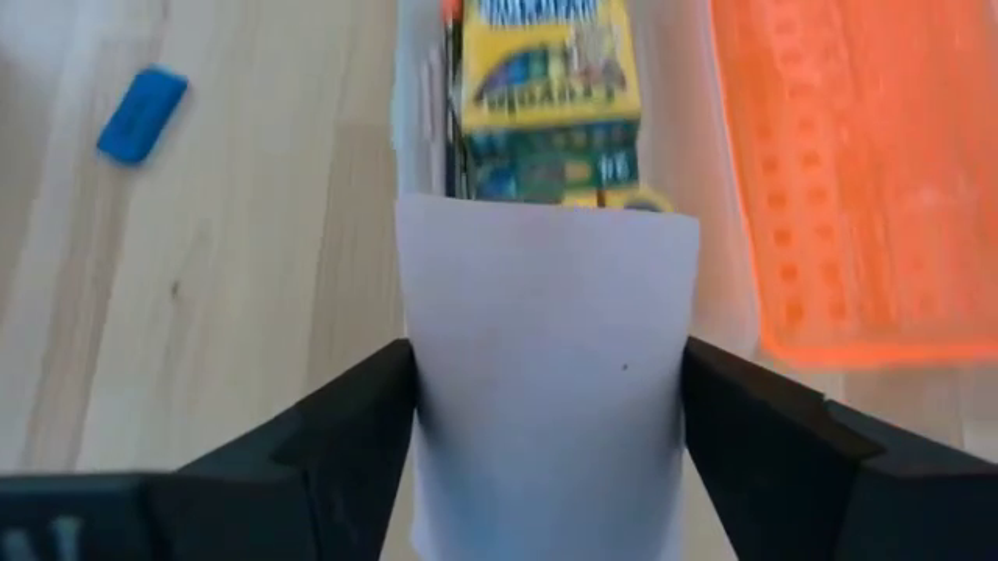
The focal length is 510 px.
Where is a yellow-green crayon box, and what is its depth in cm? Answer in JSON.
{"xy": [549, 72], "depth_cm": 20.0}
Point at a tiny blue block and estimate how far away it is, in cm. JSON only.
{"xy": [136, 123], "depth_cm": 23.8}
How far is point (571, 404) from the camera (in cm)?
8.7
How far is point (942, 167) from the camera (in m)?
0.216
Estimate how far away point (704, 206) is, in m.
0.219
